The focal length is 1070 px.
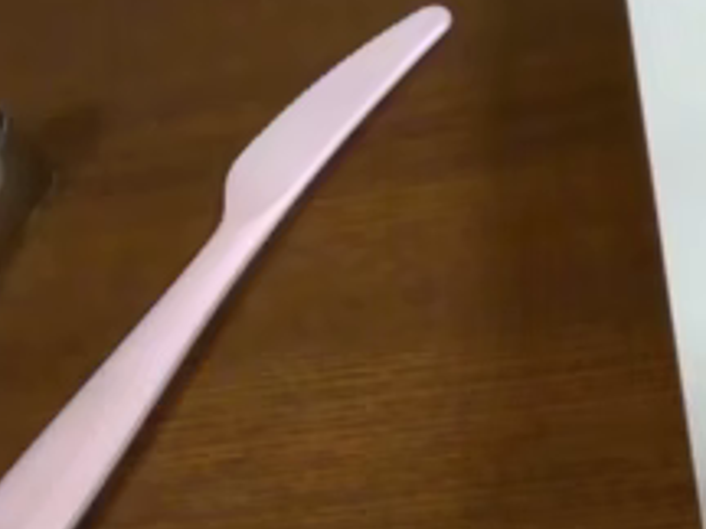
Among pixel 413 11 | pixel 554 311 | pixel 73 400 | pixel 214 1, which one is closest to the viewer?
pixel 554 311

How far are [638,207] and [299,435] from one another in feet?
0.292

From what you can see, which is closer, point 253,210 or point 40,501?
point 40,501

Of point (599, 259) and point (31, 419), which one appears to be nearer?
point (599, 259)

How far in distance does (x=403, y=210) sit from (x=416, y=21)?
0.061m

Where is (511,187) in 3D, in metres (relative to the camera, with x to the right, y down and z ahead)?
(0.037, -0.018, 0.247)

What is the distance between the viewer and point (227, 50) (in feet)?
1.002

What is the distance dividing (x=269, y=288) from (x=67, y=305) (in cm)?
5.1

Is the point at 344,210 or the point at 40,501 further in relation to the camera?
the point at 344,210

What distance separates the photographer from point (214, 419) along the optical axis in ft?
0.779

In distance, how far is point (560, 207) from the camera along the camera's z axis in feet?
0.782

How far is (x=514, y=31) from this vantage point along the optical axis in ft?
0.902

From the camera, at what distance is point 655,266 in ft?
0.729

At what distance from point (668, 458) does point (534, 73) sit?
11.0 centimetres

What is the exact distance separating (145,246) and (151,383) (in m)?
0.042

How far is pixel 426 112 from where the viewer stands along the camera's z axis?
10.55 inches

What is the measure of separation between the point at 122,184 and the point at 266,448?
0.303ft

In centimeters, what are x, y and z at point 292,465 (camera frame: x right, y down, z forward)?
(-1.2, 4.1, 22.4)

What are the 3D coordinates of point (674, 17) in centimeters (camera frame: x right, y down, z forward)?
(5.9, -4.6, 19.1)

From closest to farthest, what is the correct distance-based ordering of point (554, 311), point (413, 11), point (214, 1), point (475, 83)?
point (554, 311), point (475, 83), point (413, 11), point (214, 1)

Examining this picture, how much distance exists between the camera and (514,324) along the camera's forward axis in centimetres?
22.5

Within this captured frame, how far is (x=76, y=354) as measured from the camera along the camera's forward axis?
261mm

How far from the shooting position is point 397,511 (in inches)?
8.29
